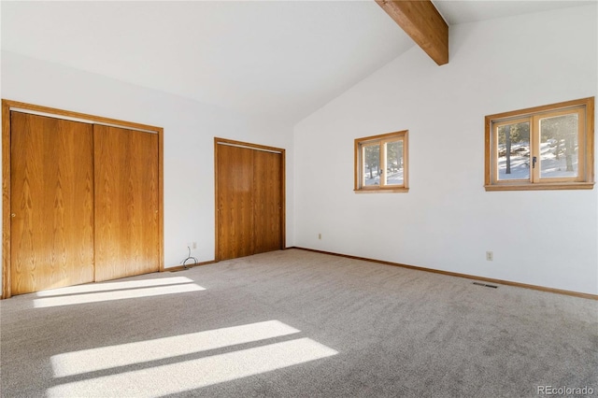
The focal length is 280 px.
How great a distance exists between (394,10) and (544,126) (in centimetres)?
218

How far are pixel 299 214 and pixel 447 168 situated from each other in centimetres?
292

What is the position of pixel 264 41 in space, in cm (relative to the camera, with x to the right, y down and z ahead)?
(-41, -191, 345)

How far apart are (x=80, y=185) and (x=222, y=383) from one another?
3.09m

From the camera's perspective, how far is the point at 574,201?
9.86 ft

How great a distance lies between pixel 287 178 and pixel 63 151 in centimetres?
355

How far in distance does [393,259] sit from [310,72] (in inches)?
123

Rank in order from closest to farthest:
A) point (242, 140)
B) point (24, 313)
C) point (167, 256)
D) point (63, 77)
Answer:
point (24, 313)
point (63, 77)
point (167, 256)
point (242, 140)

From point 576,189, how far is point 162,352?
163 inches

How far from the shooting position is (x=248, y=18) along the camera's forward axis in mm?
3059

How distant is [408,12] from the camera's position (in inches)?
112

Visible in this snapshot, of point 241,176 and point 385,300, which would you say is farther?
point 241,176

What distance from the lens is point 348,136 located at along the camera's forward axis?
16.5 ft

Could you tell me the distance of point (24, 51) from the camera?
9.66 ft

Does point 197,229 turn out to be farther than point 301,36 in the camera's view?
Yes

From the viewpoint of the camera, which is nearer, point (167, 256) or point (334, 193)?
point (167, 256)

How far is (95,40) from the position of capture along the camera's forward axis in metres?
2.93

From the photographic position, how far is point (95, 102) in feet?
11.4

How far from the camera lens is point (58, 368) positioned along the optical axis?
1.74 meters

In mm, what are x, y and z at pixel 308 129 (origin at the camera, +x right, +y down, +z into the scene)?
(196, -1388, 5672)

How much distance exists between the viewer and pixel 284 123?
5.74 metres

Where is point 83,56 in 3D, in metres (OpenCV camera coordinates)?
(-2.36, -1.56, 3.12)

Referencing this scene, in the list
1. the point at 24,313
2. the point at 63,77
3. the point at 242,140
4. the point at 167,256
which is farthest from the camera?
the point at 242,140
